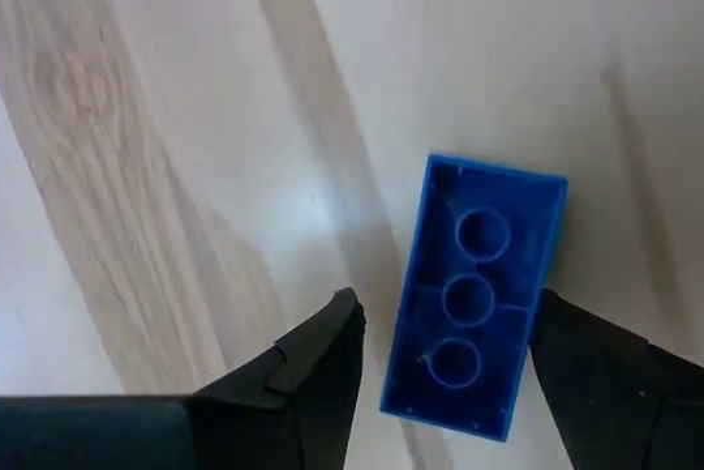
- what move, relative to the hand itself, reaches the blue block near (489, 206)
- 0.3 inches to the right; 1.2 inches up; 0.2 inches back
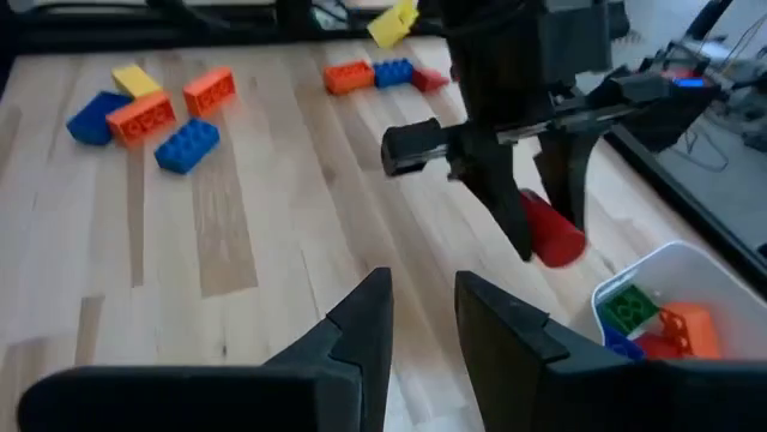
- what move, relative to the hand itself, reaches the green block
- 7.9 inches to the right; 5.6 inches down; 7.8 inches forward
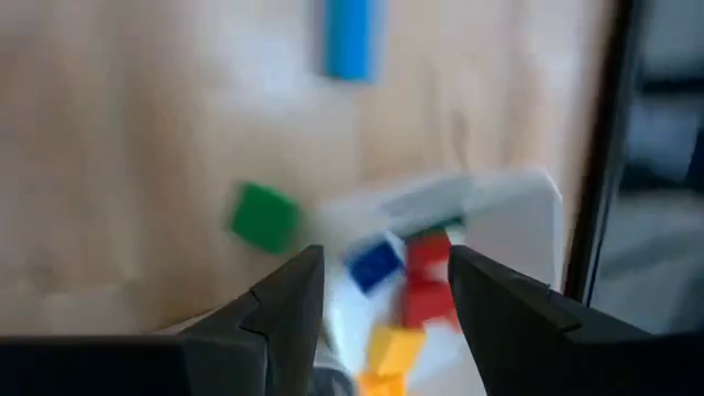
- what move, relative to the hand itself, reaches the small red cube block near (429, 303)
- 1.6 inches to the right; 4.0 inches down; 4.6 inches forward
